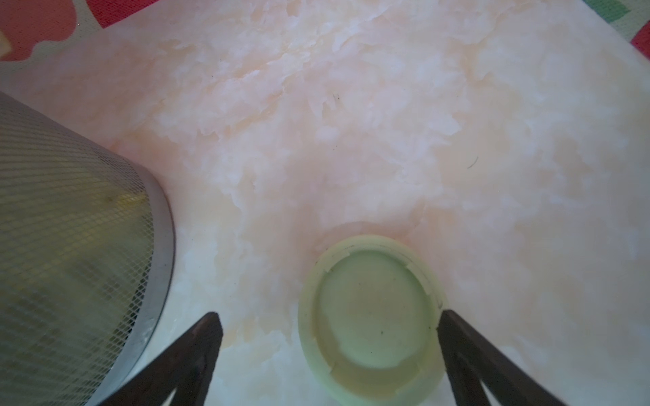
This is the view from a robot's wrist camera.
what's the side-to-side gap from the fingers to the green lid seen at column 373, row 317
Report lengths in cm. Just the number. Use signs: + is right.
=> +2.6
